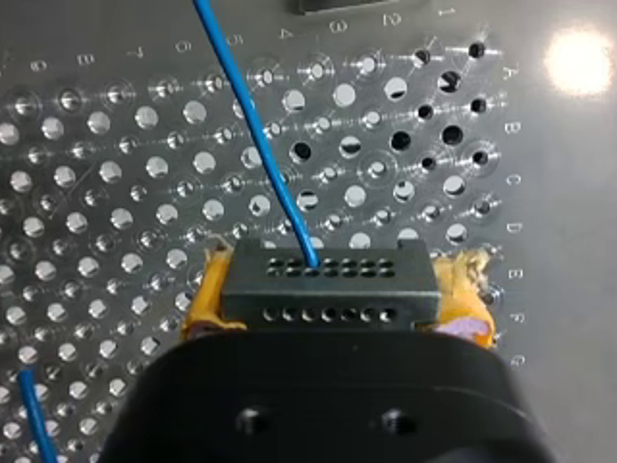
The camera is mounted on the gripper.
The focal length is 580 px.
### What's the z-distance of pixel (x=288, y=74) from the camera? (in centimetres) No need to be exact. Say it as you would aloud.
twenty-three centimetres

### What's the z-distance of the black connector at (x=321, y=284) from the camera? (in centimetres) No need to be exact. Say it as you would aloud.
twelve centimetres

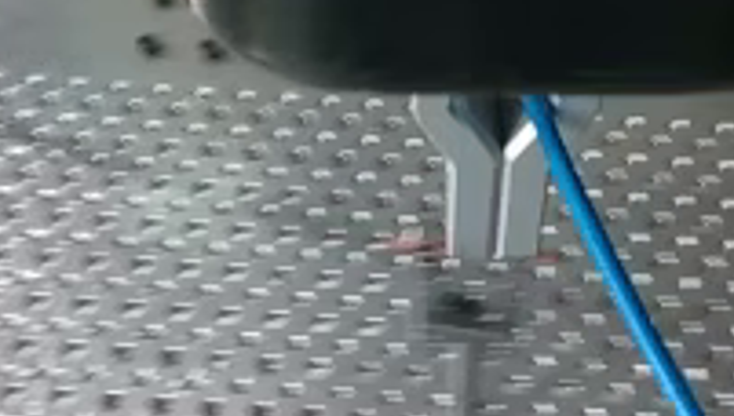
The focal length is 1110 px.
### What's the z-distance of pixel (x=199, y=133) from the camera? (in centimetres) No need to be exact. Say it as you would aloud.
fifty-one centimetres

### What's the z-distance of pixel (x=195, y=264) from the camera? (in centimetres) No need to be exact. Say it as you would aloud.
forty-eight centimetres

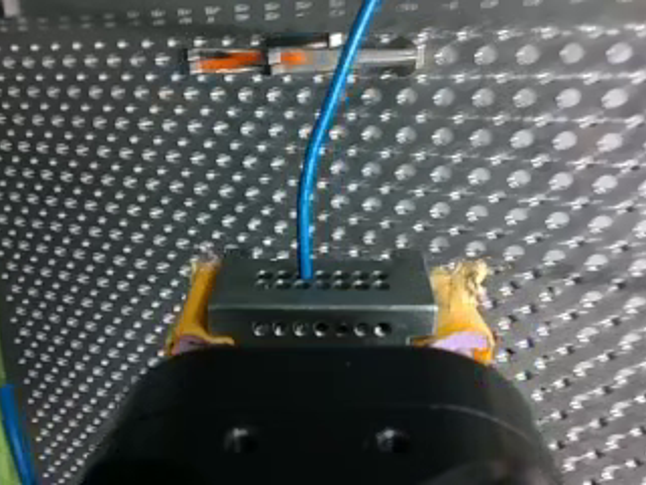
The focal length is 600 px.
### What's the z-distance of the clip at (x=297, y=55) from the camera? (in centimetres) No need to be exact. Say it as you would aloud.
thirty-four centimetres

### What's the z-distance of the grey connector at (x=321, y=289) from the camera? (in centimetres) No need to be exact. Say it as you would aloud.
twelve centimetres

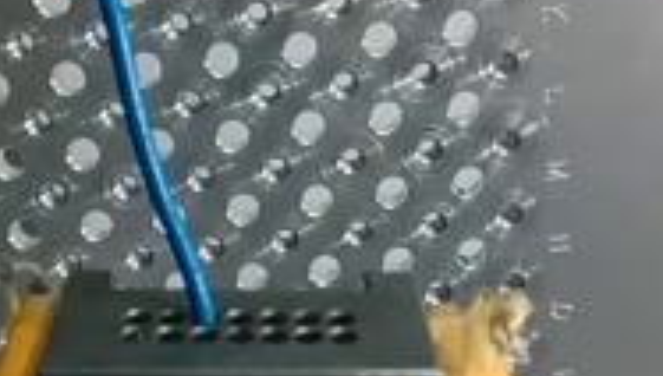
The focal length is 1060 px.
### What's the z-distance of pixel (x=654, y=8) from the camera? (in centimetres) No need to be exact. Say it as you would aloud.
twenty-seven centimetres

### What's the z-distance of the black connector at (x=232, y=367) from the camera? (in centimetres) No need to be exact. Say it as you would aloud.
eleven centimetres

